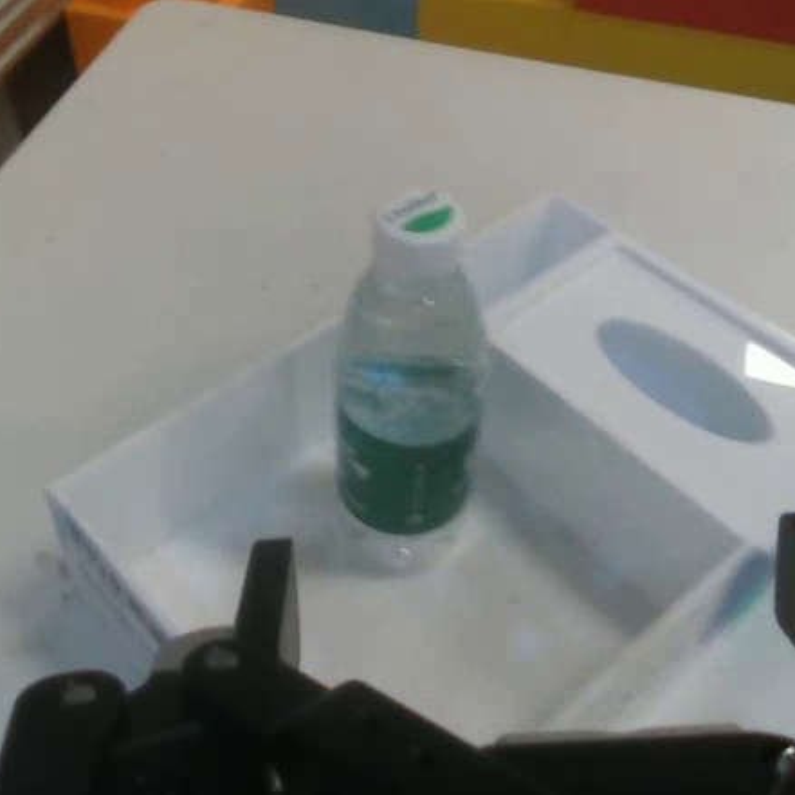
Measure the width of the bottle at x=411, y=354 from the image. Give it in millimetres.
56 millimetres

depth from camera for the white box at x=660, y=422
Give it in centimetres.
46 centimetres

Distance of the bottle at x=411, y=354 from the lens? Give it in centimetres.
40 centimetres

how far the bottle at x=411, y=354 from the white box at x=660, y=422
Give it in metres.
0.13 metres

